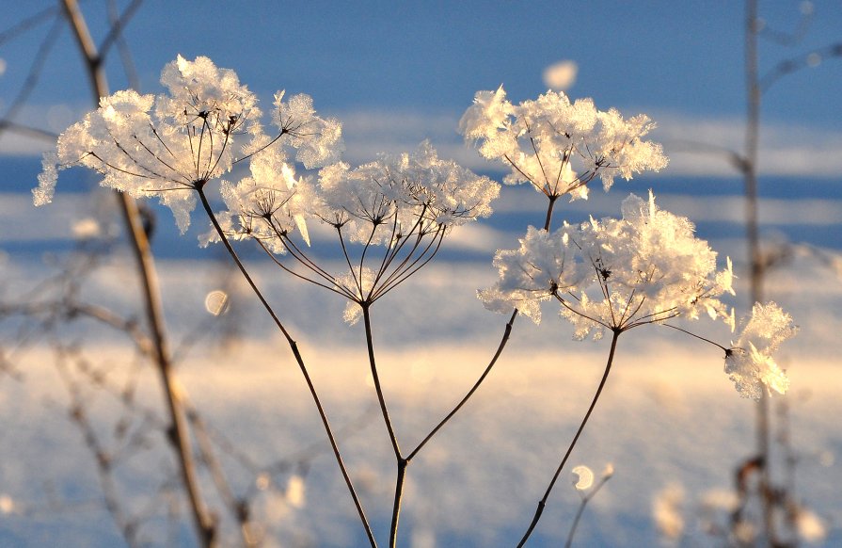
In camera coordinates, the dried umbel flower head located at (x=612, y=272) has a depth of 29.4 centimeters.
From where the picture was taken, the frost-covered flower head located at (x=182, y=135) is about 30.9 centimeters away.
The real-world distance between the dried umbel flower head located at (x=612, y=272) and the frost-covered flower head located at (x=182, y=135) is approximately 11.6 centimeters.
